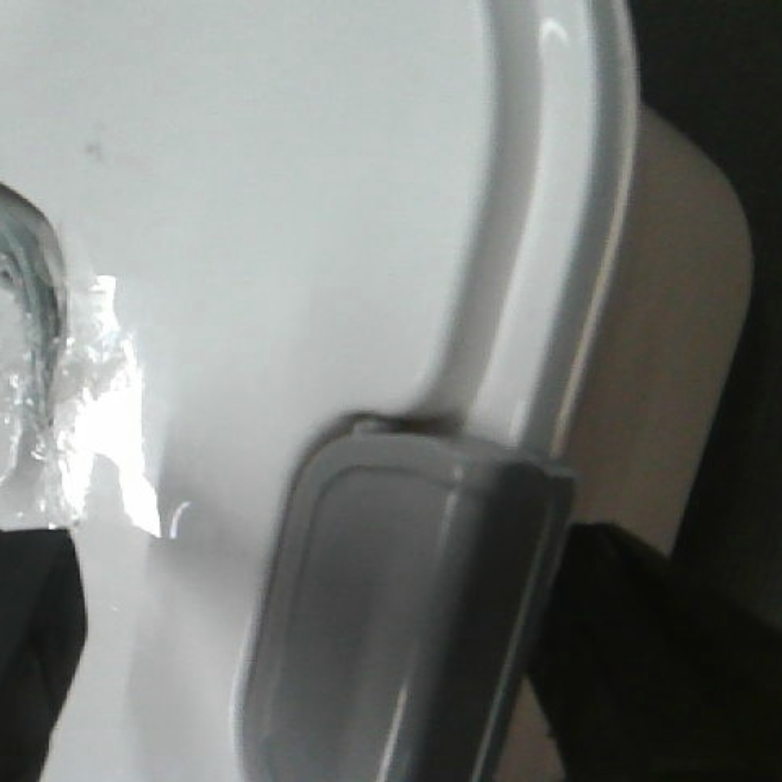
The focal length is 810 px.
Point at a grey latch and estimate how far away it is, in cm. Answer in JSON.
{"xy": [406, 605], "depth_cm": 9.6}
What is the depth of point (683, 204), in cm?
14.3
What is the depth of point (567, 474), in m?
0.098
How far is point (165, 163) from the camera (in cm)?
14.3
